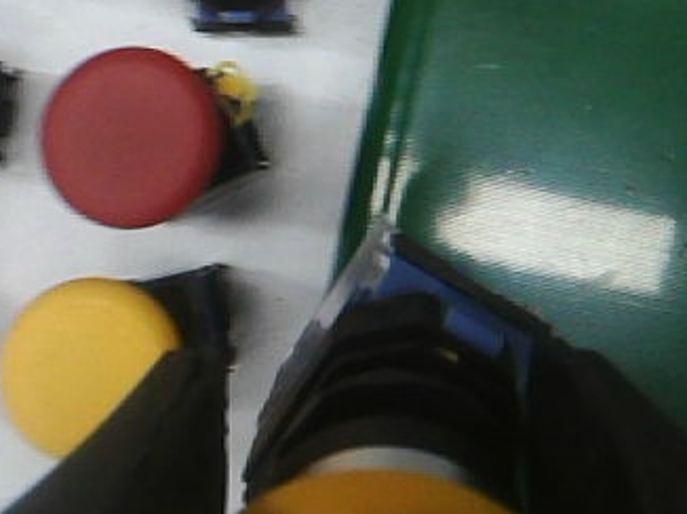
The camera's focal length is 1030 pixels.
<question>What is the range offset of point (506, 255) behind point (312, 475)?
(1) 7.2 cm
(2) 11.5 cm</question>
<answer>2</answer>
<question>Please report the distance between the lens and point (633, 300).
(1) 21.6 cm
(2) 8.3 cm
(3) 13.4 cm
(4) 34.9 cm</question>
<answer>1</answer>
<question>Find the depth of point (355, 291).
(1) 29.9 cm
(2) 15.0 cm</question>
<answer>2</answer>
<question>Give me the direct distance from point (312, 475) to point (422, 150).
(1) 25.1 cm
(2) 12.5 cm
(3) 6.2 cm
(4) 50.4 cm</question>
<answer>2</answer>
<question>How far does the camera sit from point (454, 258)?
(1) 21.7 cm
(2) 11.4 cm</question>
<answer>1</answer>
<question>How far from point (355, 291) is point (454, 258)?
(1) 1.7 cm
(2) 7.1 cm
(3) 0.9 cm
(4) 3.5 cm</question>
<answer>2</answer>
